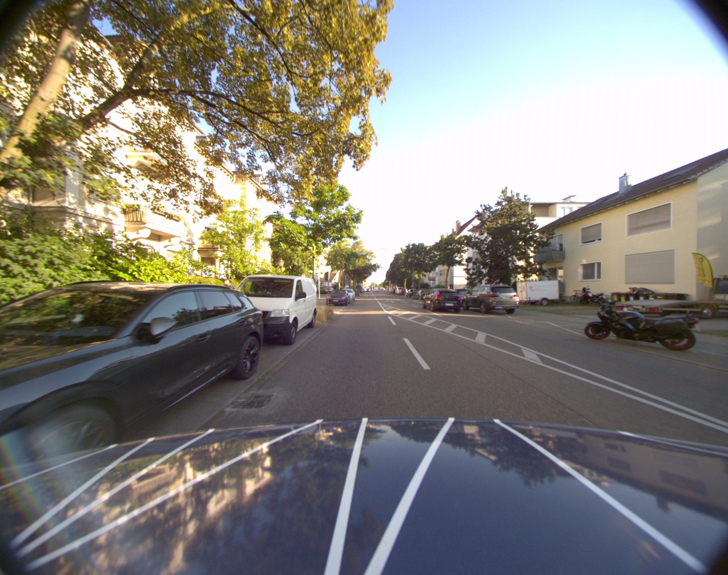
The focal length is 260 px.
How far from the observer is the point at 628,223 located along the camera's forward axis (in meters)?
18.5

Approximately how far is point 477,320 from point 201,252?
21809mm

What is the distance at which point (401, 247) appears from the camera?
55.3 metres

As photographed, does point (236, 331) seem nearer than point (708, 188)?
Yes

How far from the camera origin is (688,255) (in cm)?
1492

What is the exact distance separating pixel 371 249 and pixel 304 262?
2044 centimetres

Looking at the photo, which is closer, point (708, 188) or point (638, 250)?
point (708, 188)

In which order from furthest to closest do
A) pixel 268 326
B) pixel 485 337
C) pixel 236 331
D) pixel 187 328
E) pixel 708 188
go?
1. pixel 708 188
2. pixel 485 337
3. pixel 268 326
4. pixel 236 331
5. pixel 187 328

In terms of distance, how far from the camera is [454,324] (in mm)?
11499

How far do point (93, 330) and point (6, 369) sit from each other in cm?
161

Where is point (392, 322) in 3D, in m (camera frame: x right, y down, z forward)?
(1.29, 1.53, 12.24)

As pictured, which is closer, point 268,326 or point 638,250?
point 268,326

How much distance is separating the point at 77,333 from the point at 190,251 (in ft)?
59.3

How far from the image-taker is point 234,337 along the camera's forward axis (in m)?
3.85

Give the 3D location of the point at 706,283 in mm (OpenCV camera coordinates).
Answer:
(17269, -366, 12953)

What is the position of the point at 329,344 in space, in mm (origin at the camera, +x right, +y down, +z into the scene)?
(-1098, 1622, 7707)

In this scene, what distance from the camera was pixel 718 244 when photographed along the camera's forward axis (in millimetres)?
14543

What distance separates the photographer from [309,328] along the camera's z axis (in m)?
9.59

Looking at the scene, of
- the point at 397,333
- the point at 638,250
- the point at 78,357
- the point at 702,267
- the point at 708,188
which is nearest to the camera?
the point at 78,357

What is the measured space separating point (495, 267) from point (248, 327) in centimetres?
2592

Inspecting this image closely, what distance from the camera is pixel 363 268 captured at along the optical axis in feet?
180

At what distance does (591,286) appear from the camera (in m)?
21.4

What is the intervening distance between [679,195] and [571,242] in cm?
829
